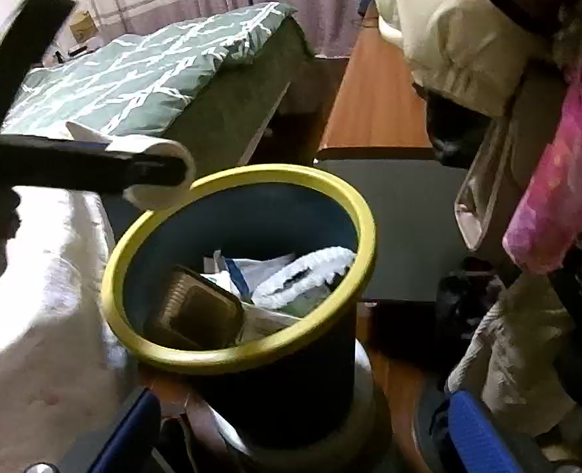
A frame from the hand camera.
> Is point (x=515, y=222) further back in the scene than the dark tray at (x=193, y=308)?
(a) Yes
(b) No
b
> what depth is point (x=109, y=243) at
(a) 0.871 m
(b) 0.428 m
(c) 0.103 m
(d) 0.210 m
b
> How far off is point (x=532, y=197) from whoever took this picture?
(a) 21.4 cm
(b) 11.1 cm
a
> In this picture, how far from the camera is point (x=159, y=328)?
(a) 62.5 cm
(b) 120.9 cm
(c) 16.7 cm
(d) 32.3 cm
d
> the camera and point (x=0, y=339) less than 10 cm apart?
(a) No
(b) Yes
a
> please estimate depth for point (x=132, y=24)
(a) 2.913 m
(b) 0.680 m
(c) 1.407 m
a
